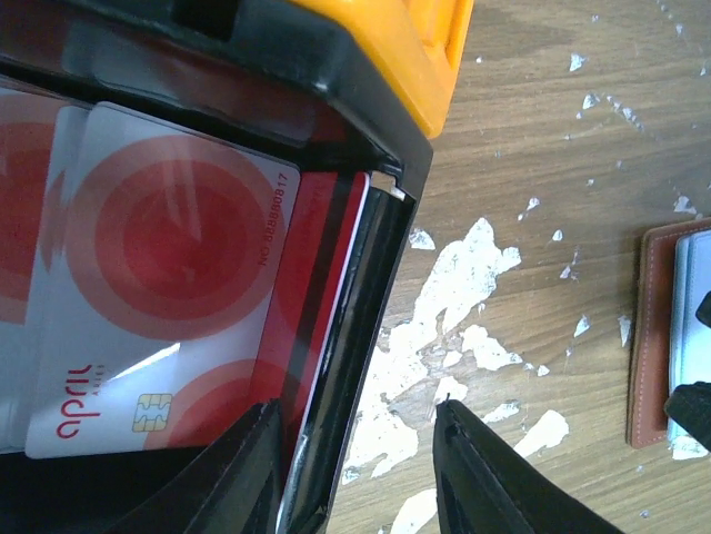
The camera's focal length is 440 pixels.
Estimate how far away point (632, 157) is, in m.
0.17
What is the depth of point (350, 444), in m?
0.16
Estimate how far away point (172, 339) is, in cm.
10.8
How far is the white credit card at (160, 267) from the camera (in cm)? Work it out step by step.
True size ~ 8.1 cm
Edge pixels: (116, 451), (193, 134)
Size in the image = sqrt((193 - 116)**2 + (451 - 134)**2) = 326 px
Distance = focal length * true size / size in the image = 440 * 8.1 / 326 = 10.9 cm
